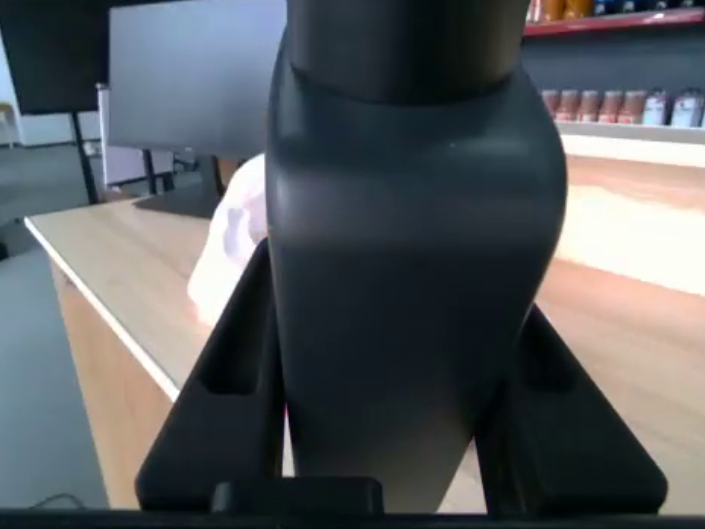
The bottle seen at x=406, y=216 is at a depth of 6 cm.
Measured from the camera, the spot at x=242, y=403 is 8 cm away.
From where the picture was taken, the spot at x=331, y=450 is about 9 cm away.
The bottle seen at x=406, y=216 and the spot at x=556, y=29 are 216 cm apart.
